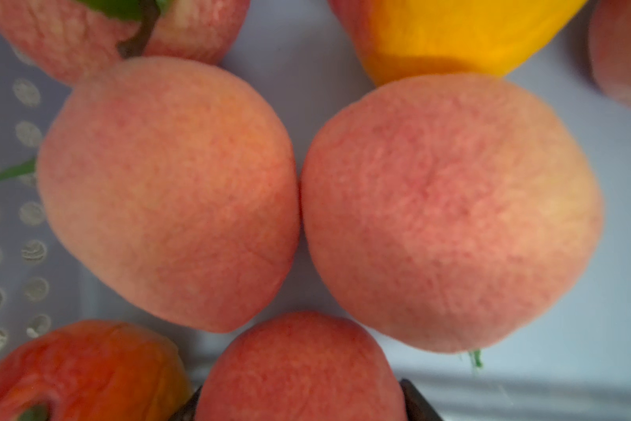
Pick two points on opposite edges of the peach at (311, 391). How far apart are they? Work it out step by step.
Real span ≈ 5.7 cm
Endpoints: (202, 391), (402, 391)
Span in pixels = 402 − 202 = 200 px
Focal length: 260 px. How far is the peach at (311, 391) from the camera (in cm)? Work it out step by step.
Depth = focal length × real span / span in pixels = 260 × 5.7 / 200 = 7.4 cm
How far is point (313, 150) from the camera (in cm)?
7.0
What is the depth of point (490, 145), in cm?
5.3
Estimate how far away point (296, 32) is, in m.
0.111
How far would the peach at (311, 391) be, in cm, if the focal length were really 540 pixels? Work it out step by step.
Depth = focal length × real span / span in pixels = 540 × 5.7 / 200 = 15.4 cm
